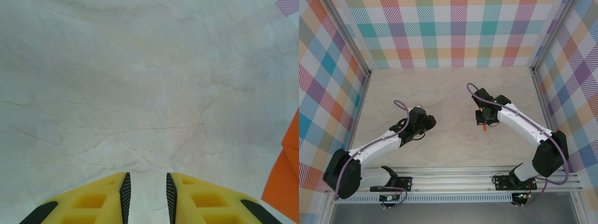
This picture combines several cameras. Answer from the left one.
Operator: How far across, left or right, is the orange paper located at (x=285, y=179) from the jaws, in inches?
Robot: Roughly 7.8 inches right for the orange paper located at (x=285, y=179).
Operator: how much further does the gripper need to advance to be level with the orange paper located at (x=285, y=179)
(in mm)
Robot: The orange paper located at (x=285, y=179) is 123 millimetres ahead.
